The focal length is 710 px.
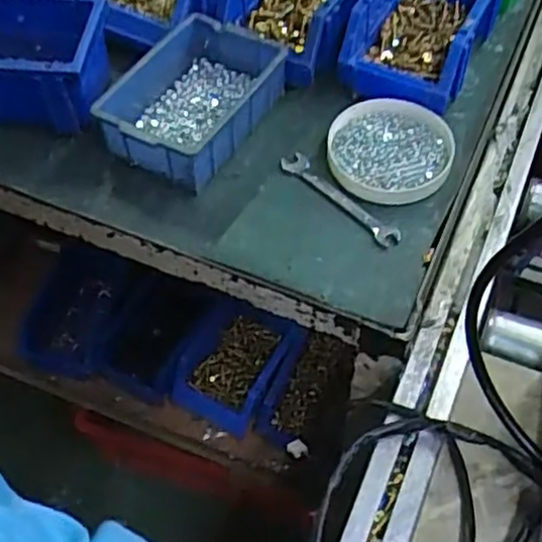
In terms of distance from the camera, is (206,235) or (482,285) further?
(206,235)

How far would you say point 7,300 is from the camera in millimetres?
1025

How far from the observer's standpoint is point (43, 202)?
0.578 meters

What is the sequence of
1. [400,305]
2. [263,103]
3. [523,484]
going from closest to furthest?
[523,484] < [400,305] < [263,103]

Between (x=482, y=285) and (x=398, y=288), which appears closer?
(x=482, y=285)

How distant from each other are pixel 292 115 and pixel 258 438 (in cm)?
42.0

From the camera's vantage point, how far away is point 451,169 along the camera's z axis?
596 millimetres

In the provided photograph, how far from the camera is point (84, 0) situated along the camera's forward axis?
627 millimetres

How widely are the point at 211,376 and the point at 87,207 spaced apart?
1.298 ft

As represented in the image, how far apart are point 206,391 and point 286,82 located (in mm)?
427

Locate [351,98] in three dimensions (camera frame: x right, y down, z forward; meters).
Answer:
(0.074, -0.158, 0.647)

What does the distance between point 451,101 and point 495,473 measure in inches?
13.61

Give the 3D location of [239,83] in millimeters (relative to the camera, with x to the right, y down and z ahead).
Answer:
(-29, -174, 659)

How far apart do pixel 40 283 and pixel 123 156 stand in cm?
50.5

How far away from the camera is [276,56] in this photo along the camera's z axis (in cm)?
62.5

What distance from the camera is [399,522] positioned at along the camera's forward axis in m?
0.449

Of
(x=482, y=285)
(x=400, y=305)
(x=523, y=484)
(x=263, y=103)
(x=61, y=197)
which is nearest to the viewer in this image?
(x=482, y=285)

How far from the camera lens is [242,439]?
2.906ft

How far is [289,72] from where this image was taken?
0.640 meters

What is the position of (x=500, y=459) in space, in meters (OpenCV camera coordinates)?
(0.154, 0.127, 0.469)

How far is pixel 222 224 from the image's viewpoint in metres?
0.578

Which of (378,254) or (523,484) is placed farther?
(378,254)

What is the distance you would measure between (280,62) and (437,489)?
0.382m
